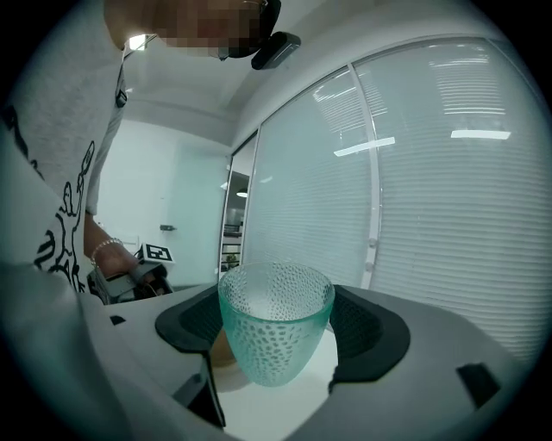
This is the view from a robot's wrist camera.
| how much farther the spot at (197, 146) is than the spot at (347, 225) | 113.2 cm |
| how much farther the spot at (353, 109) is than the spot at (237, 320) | 46.8 cm |
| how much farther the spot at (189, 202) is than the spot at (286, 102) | 70.3 cm |
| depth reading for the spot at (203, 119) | 168.1 cm |
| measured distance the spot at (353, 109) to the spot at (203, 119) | 226.7 cm |
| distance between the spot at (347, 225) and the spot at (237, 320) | 60.0 cm |
